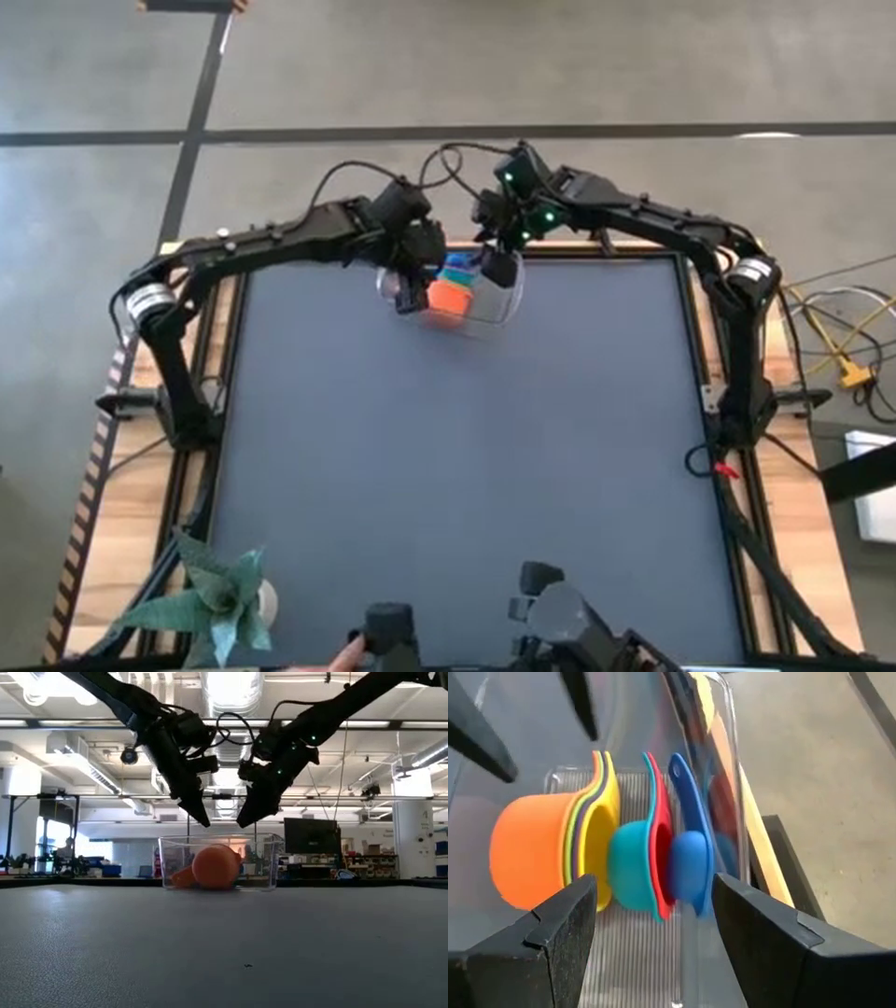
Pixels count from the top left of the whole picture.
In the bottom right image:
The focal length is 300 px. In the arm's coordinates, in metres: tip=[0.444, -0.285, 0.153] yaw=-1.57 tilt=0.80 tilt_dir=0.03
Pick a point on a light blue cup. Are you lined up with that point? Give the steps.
Light blue cup: pixel (634, 867)
Where the gripper would land if lowered vertically: (653, 931)
Error right in the image ≈ -0.012 m
Error up in the image ≈ 0.028 m
Image right, in the arm's axes = (cos(yaw), sin(yaw)) = (cos(-1.57), sin(-1.57)) = (0.001, -1.000)
Image up, in the arm's axes = (-sin(yaw), cos(yaw)) = (1.000, 0.001)
Move = error right × image right + error up × image up = -0.012 × (0.001, -1.000) + 0.028 × (1.000, 0.001) = (0.028, 0.012) m
Goal = tip + move = (0.444, -0.285) + (0.028, 0.012) = (0.472, -0.273) m
Distance to move = √(0.028² + 0.012²) = 0.030 m
Lined up (within 0.02 m)? 0.030 ≥ 0.02, so no
